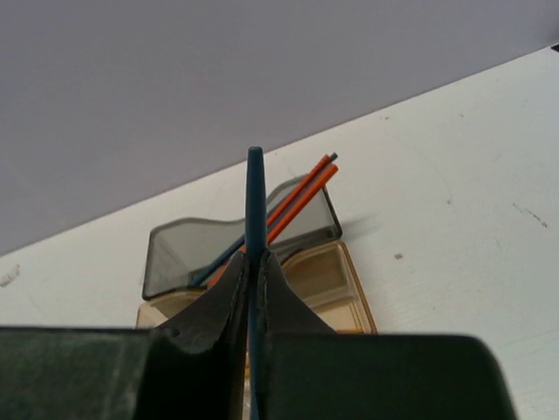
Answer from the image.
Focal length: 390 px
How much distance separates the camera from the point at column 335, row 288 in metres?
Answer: 0.313
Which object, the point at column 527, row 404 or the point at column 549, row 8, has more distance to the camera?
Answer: point at column 549, row 8
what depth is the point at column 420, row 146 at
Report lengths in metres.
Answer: 0.415
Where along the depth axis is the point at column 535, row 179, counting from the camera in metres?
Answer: 0.340
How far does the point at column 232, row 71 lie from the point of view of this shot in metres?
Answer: 0.428
